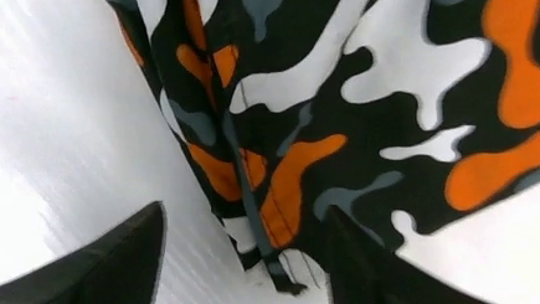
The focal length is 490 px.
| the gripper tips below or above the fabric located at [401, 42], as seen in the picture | Below. |
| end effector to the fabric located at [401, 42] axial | 52 mm. |
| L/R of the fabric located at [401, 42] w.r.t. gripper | Right. |
